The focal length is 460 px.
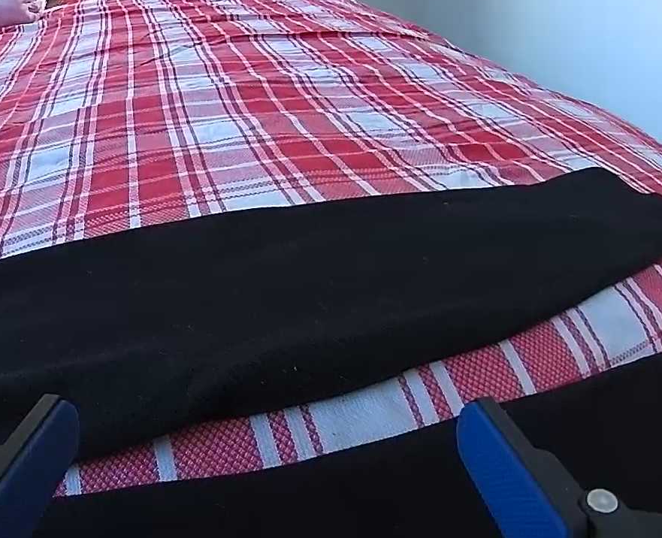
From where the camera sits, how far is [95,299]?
0.236 metres

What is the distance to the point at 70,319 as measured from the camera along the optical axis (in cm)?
22.3

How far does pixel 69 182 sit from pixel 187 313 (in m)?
0.220

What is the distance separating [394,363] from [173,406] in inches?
4.15

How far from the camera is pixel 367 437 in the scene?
0.194 meters

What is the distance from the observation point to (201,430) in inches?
7.33

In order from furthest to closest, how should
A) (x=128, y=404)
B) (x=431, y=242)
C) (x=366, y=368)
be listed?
(x=431, y=242) → (x=366, y=368) → (x=128, y=404)

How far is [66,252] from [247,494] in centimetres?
20.1

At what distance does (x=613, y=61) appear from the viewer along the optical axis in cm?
120.3

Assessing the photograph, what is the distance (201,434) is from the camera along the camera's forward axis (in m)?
0.185

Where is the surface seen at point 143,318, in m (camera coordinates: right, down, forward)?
(-0.098, 0.026, 0.228)

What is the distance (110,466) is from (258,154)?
30.2 centimetres

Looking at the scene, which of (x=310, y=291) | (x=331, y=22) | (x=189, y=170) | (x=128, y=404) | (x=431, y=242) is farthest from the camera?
(x=331, y=22)

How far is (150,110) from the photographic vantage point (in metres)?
0.475

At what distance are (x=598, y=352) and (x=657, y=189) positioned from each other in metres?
0.294

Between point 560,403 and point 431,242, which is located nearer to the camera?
point 560,403

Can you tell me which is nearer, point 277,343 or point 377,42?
point 277,343

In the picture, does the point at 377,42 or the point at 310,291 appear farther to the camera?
the point at 377,42

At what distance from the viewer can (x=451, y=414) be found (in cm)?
20.5

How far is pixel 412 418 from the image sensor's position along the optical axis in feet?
0.662

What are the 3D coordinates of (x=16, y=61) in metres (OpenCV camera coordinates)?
(-0.571, -0.394, 0.649)

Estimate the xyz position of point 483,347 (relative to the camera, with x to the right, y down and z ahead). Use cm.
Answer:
(8.2, 4.1, 23.4)

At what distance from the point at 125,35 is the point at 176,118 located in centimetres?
44.2
